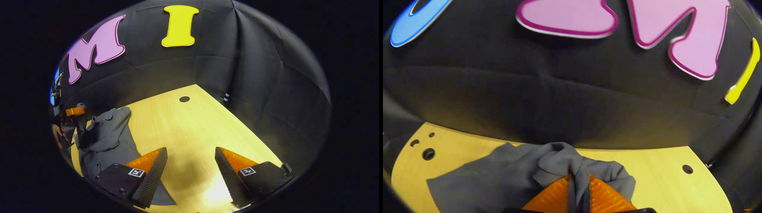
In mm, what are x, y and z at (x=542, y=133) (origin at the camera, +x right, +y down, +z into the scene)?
(-68, 68, 311)

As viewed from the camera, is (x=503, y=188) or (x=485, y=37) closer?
(x=485, y=37)

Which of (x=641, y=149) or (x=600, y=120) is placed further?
(x=641, y=149)

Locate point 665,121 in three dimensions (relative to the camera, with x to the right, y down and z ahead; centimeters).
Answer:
(22.4, 3.8, 29.1)

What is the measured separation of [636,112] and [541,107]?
18.3 centimetres

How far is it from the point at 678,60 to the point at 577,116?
21.1 cm

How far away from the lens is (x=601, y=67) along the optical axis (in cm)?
18.9

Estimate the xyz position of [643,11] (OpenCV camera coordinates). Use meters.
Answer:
(0.084, -0.133, 0.122)

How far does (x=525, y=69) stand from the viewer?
0.189 m

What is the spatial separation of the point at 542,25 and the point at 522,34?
2.9 centimetres

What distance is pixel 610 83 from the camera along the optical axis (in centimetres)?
21.0

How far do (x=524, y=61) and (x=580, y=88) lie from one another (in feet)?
0.307

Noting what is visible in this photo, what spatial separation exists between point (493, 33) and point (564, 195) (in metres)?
0.215

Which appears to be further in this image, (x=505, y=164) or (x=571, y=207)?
(x=505, y=164)

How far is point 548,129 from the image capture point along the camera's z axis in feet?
0.978

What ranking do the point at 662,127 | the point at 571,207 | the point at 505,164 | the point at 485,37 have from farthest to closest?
the point at 662,127
the point at 505,164
the point at 485,37
the point at 571,207

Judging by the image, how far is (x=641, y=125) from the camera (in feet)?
0.983

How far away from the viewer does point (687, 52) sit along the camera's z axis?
15.7 centimetres

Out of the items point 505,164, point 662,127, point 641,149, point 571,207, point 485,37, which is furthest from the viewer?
point 641,149

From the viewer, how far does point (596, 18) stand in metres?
0.136

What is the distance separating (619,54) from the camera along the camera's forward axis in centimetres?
17.4

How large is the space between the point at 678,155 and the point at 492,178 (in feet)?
1.898

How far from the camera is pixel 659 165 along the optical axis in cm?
35.0
